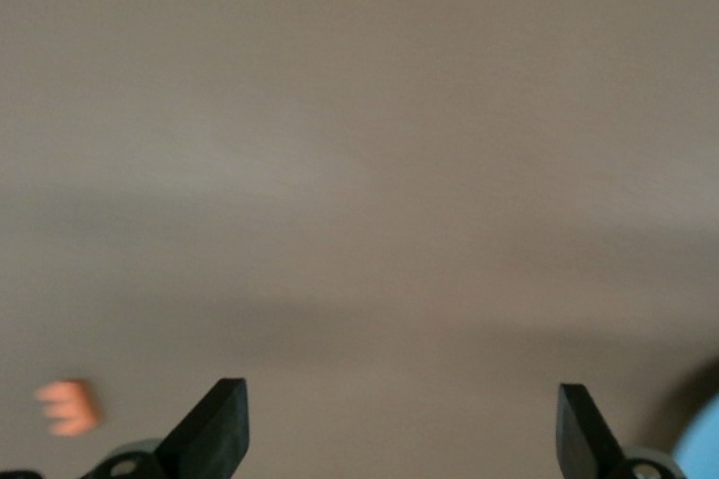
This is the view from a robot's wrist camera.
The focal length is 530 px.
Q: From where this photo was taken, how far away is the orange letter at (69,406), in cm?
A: It's about 32.2 cm away.
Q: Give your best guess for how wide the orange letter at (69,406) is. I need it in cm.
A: Maybe 3.4 cm.
